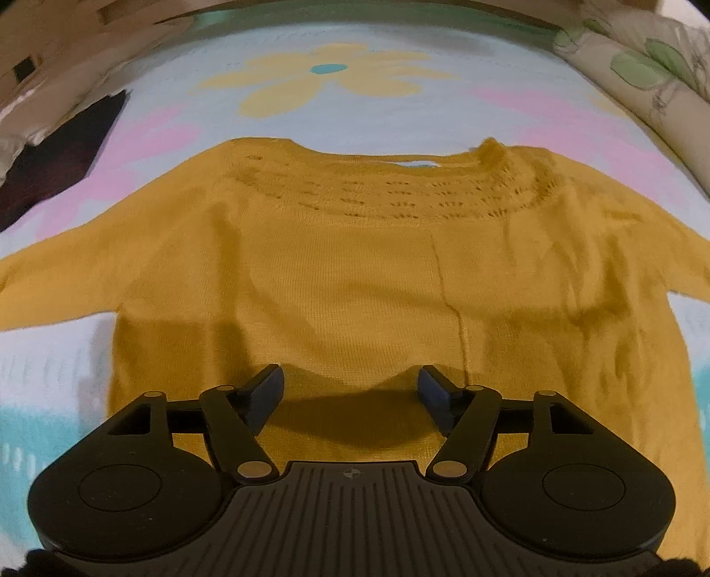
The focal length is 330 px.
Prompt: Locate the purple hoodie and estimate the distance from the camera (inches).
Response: I can't see the purple hoodie here.

Prompt: Find the distance between the mustard sweater at [355, 275] and the camera. (Unit: inches)
Response: ~7 inches

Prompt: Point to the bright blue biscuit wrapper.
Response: No bright blue biscuit wrapper in view, so I can't say.

Prompt: Find the distance between the bed at [510, 102] and the camera. (Unit: inches)
Response: ~12 inches

